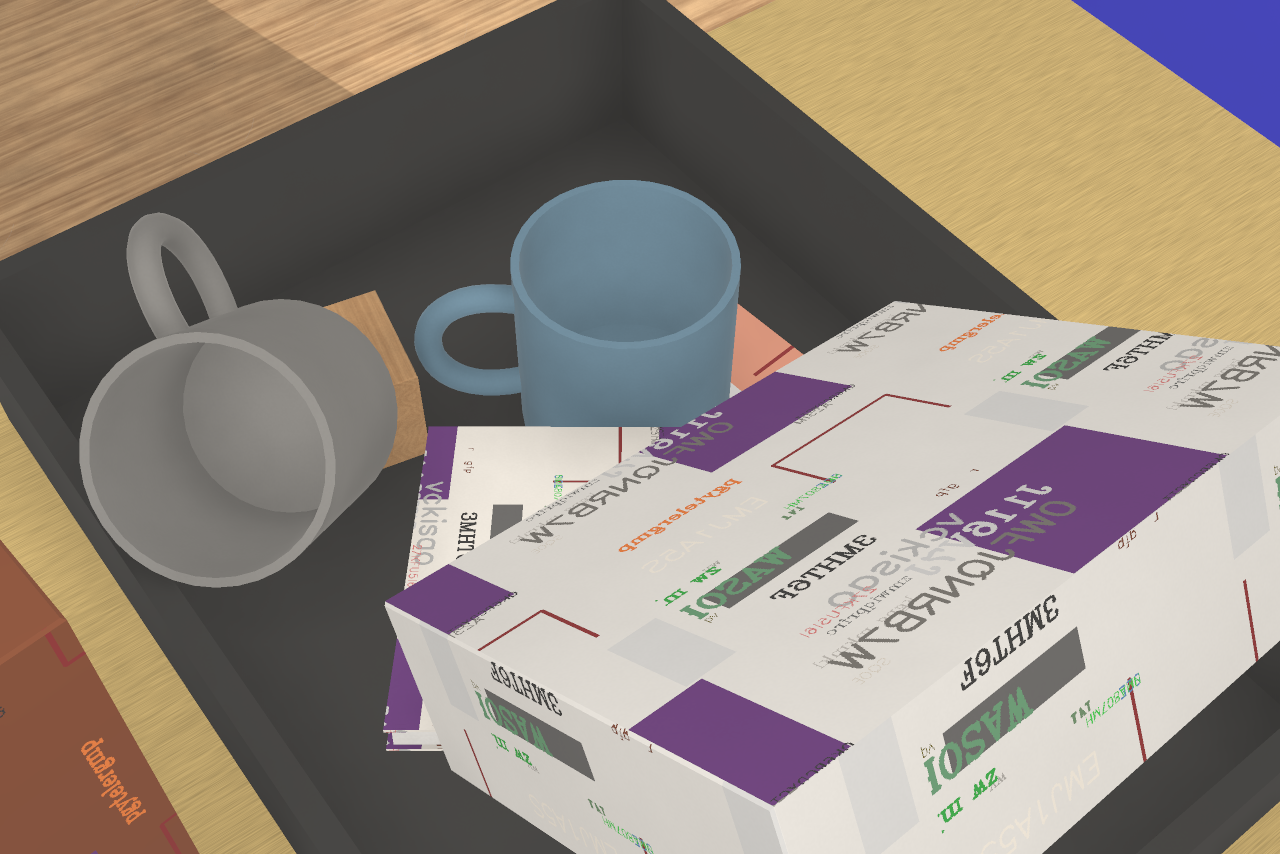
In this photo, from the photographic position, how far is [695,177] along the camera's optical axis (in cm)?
67.4

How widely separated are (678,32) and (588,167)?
0.081 metres

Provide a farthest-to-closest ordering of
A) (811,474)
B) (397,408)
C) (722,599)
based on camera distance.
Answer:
(397,408)
(811,474)
(722,599)

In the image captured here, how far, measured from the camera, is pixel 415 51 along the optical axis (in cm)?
165.4

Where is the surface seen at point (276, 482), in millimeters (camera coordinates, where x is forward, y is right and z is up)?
(541, -127, -19)

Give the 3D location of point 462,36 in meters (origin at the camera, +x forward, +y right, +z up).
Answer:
(1.669, -0.191, 0.420)

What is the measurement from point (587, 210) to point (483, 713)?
0.759 ft

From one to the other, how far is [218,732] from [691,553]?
0.674ft

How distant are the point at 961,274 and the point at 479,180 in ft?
0.732

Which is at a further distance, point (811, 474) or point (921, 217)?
point (921, 217)

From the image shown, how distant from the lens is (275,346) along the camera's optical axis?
0.460m

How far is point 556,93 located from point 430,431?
193 mm

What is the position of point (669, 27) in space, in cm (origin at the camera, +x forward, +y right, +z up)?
(63.1, 1.2, 16.2)

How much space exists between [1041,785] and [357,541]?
0.298 m

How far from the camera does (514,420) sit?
23.53 inches

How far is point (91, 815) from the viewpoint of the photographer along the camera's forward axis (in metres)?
0.350

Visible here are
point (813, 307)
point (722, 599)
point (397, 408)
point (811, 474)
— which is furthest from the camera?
point (813, 307)

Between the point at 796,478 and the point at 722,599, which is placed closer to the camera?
the point at 722,599

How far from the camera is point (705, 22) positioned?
1687 millimetres

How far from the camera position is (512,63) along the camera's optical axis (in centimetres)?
63.3

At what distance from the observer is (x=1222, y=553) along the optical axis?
364mm

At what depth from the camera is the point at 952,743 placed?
317mm

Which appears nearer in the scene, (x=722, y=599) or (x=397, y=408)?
(x=722, y=599)
